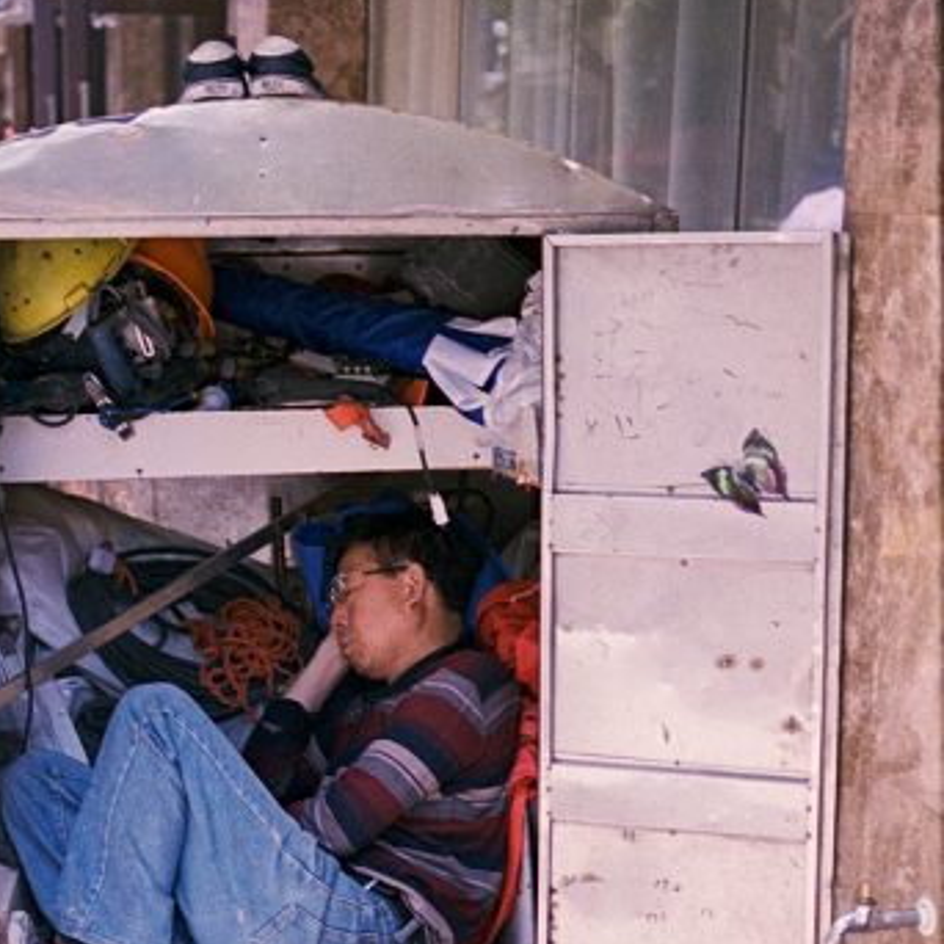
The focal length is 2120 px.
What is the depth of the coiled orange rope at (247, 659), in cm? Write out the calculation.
Edges: (247, 596), (247, 709)
Actual size ≈ 24.7 cm
Size in pixels = 709 - 596 = 113 px
Depth = focal length · actual size / size in pixels = 2120 · 24.7 / 113 = 463.4 cm
